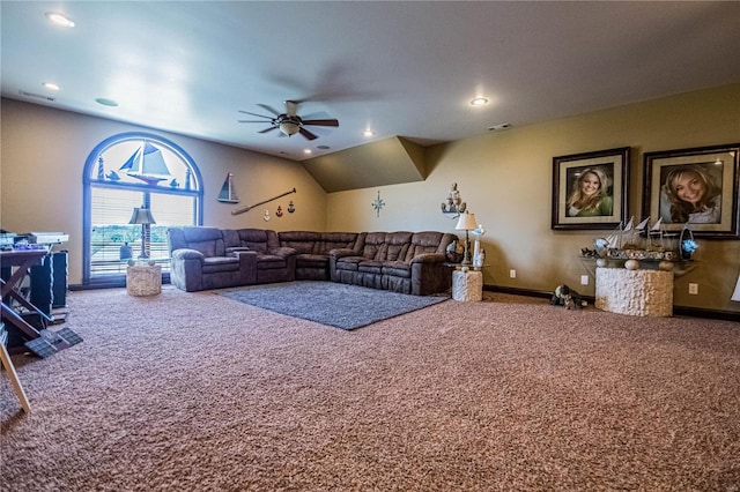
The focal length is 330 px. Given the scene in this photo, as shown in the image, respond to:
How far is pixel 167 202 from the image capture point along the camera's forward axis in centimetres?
590

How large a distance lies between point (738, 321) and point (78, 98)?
8.21 metres

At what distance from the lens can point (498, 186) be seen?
5320mm

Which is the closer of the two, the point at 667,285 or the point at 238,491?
the point at 238,491

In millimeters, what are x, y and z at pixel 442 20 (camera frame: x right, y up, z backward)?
(562, 1759, -2570)

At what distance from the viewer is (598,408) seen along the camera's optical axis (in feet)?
5.54

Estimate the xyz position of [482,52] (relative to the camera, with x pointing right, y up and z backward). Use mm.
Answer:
(1028, 1766, -3012)

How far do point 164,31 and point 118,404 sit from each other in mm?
2871

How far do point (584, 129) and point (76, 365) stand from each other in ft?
19.3

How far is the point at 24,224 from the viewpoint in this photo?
4469mm

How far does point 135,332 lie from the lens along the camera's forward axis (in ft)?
9.43

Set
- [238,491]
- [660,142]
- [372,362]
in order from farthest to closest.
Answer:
[660,142]
[372,362]
[238,491]

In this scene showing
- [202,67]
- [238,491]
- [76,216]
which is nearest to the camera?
[238,491]

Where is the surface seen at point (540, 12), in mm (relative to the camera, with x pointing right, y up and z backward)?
(1263, 1735, -2447)

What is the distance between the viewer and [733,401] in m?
1.77

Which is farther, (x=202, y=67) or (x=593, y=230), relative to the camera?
(x=593, y=230)

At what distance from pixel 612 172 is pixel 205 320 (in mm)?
5171

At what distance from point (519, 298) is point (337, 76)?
3838 mm

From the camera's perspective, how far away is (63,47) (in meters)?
3.06

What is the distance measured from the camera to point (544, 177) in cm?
487

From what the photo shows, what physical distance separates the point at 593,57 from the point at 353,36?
7.32ft

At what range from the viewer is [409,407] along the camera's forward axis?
66.1 inches
